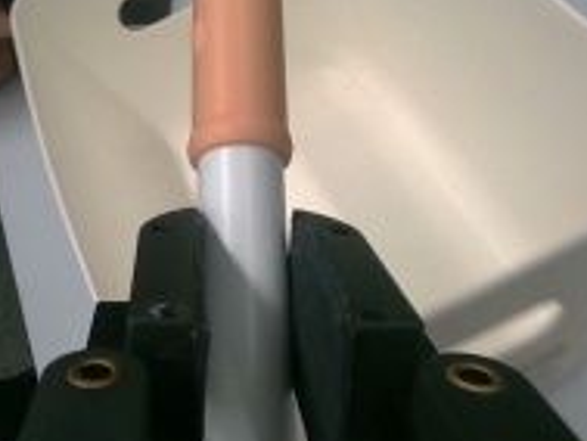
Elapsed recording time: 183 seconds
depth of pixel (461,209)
36.8 cm
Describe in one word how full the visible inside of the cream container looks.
Empty
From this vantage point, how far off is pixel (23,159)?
46.8 cm
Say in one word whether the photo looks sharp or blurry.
Blurry
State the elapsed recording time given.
183 seconds
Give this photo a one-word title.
Grasp
